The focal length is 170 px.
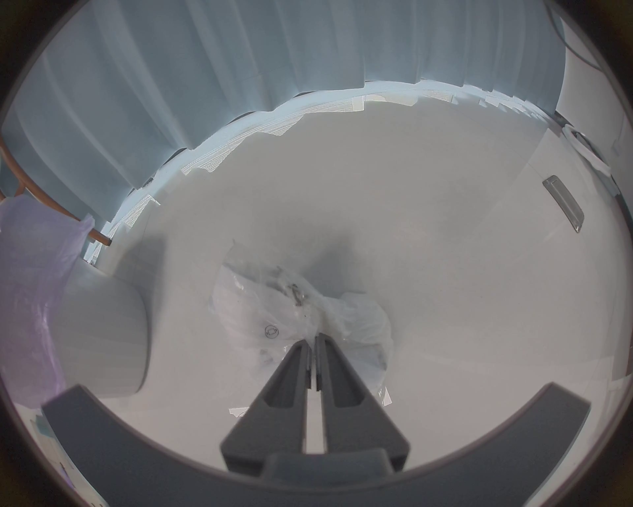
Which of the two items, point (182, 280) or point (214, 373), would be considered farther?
point (182, 280)

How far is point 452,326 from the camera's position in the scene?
0.363 ft

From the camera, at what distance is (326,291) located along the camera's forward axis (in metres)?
0.150

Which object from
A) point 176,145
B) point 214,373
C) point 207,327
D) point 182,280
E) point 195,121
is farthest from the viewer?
point 176,145

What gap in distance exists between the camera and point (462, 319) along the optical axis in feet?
0.362

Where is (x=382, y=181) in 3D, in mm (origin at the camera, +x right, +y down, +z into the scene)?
(82, -89, 192)

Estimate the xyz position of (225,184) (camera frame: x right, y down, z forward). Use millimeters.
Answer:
(-155, -120, 261)

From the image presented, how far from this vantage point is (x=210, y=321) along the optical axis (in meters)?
0.158

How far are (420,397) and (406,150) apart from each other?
0.293 m

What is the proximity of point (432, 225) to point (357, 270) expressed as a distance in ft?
0.305

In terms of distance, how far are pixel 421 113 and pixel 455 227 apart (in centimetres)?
31.7

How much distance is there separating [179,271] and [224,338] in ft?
0.414

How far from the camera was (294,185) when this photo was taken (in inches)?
8.67

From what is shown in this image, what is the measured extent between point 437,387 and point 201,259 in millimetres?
282

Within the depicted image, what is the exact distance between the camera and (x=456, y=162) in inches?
7.22

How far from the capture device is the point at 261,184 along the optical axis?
23.7cm

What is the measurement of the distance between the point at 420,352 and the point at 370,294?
6.3 centimetres

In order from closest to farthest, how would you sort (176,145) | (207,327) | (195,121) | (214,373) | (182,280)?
(214,373) → (207,327) → (182,280) → (195,121) → (176,145)

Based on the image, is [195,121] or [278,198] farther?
[195,121]

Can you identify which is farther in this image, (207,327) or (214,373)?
(207,327)

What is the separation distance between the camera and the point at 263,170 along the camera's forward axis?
252 mm

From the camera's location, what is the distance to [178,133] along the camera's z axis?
0.278 m

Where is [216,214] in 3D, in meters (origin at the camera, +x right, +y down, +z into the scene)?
(-0.150, -0.059, 0.231)
